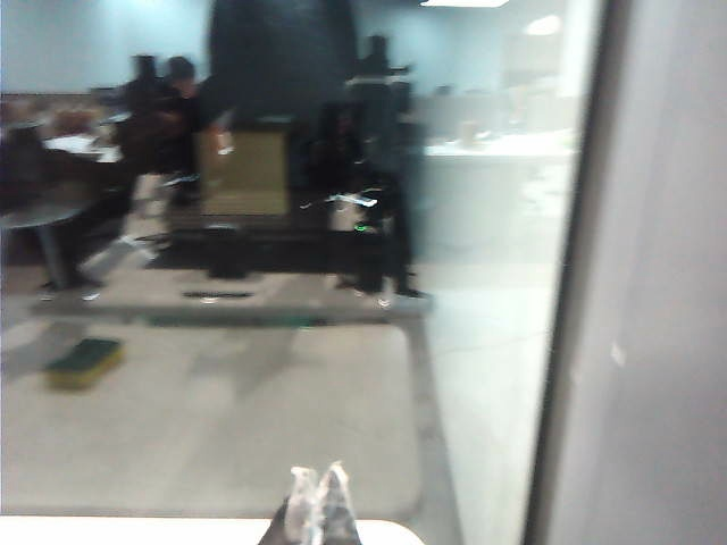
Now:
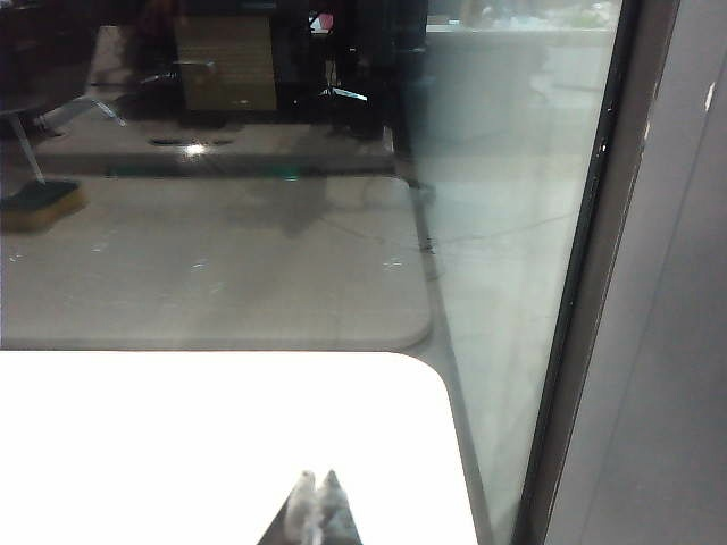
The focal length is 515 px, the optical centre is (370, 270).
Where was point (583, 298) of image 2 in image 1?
[542, 479]
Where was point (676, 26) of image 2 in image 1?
[587, 297]
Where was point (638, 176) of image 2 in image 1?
[573, 395]
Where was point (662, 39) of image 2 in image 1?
[579, 302]
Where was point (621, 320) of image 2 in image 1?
[573, 502]
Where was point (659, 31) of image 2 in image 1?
[577, 296]
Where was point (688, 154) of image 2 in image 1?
[608, 381]
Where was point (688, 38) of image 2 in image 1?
[597, 305]
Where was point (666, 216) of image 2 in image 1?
[597, 424]
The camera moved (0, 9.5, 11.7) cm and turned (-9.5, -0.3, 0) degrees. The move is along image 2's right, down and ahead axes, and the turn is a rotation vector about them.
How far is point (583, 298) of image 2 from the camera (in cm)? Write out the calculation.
In image 1: (542, 479)
Lens distortion: small
With the camera's turn undone = (542, 479) rotated by (9.5, 0.3, 0) degrees = (536, 385)
Parallax in y = 385 − 298 = 87 px
Pixels from centre = 385 − 270 = 115 px
Depth = (focal length × move down − pixels from centre × move ahead) / parallax = (515 × 9.5 − 115 × 11.7) / 87 = (4892.5 − 1345.5) / 87 = 3547 / 87 = 40.8 cm
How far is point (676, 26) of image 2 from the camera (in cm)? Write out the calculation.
In image 1: (587, 297)
Lens distortion: small
With the camera's turn undone = (587, 297) rotated by (9.5, 0.3, 0) degrees = (591, 211)
Parallax in y = 211 − 26 = 185 px
Pixels from centre = 211 − 270 = -59 px
Depth = (focal length × move down − pixels from centre × move ahead) / parallax = (515 × 9.5 − (-59) × 11.7) / 185 = (4892.5 − (-690.3)) / 185 = 5582.8 / 185 = 30.2 cm
